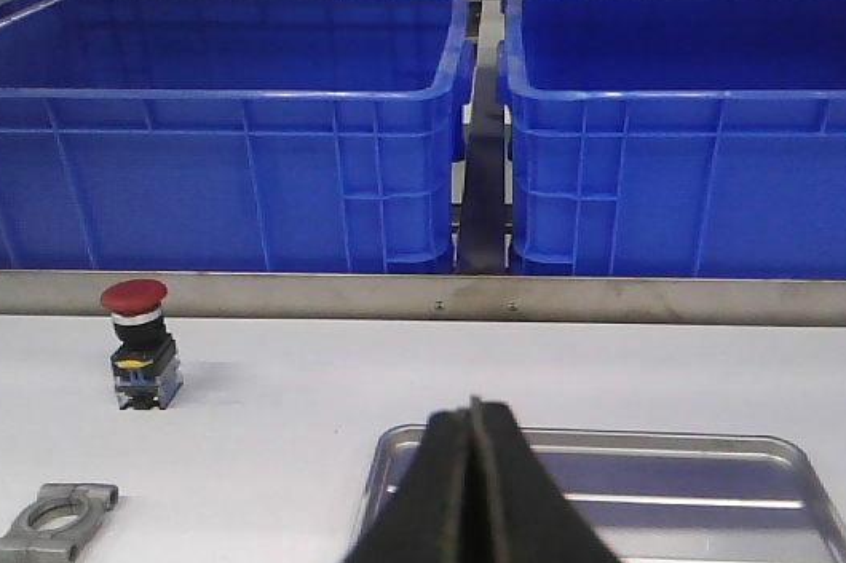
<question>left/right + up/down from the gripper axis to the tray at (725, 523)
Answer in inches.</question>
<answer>Right 5.1 in, down 7.6 in</answer>
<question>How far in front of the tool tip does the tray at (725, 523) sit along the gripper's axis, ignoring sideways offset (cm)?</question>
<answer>About 22.4 cm</answer>
